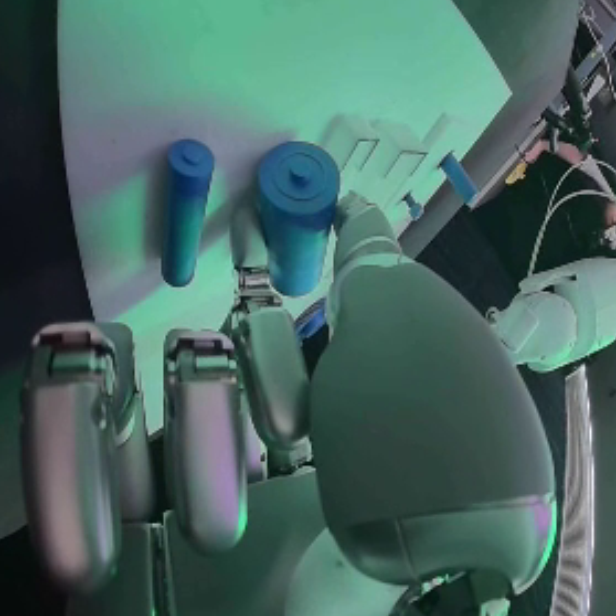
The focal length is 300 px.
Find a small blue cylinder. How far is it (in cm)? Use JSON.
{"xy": [190, 162], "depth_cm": 7.8}
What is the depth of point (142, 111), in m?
0.066
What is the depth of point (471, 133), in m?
0.270
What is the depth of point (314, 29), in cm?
8.2
